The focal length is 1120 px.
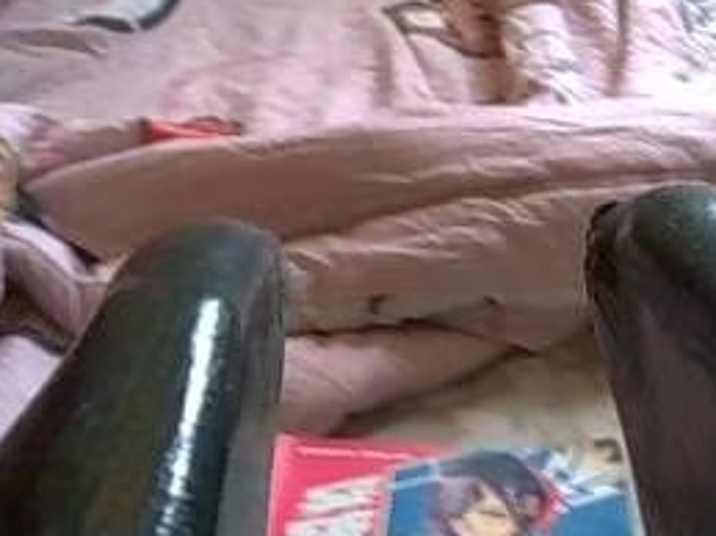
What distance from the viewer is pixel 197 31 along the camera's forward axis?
85.3 centimetres

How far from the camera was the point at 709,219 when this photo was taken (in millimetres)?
82

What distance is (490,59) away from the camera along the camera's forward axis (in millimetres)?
840

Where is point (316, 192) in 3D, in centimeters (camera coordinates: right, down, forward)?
(-1.9, -3.6, 53.7)

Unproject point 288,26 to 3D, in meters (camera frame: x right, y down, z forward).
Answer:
(-0.053, -0.188, 0.881)

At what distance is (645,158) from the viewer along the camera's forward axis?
1.780 feet

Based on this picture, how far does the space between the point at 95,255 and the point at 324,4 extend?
434mm

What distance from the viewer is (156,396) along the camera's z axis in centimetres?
6.6

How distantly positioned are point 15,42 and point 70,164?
24.7cm

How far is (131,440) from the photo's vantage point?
6.4 centimetres

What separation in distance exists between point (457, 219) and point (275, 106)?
0.920 ft

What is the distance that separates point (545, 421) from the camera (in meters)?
0.486

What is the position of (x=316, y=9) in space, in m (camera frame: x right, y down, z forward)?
(-0.032, -0.208, 0.910)

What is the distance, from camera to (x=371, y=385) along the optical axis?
48.8 centimetres

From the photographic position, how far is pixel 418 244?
0.514 meters
